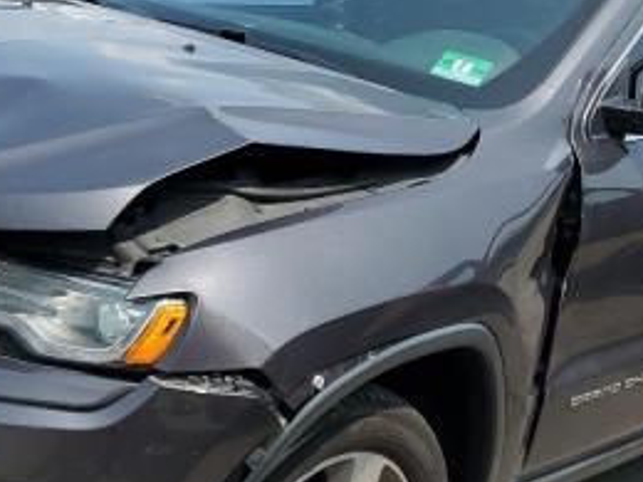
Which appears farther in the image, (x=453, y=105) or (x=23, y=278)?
(x=453, y=105)

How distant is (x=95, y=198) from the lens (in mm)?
2292

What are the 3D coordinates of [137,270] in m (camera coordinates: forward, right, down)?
(2.35, -0.31, 0.05)

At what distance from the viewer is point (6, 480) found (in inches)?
88.6

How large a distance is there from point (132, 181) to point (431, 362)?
885 millimetres

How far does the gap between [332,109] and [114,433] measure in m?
0.89

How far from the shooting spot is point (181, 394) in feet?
7.63

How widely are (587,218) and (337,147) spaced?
0.82 metres

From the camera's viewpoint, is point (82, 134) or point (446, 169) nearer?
point (82, 134)

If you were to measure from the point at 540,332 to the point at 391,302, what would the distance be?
0.62 m

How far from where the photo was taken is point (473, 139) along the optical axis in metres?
2.99

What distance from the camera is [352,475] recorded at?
2762 millimetres

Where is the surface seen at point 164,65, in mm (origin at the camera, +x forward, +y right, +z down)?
(2929, -326, -363)

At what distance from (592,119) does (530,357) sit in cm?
57

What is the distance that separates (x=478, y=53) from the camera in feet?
11.1

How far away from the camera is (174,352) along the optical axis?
232cm

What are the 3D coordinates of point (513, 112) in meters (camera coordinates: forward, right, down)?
(3.13, 0.42, -0.28)

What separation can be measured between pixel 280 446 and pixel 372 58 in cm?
126

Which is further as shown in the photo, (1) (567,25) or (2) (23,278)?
(1) (567,25)

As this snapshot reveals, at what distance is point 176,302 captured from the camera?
91.9 inches

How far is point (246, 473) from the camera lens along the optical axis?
8.02 ft
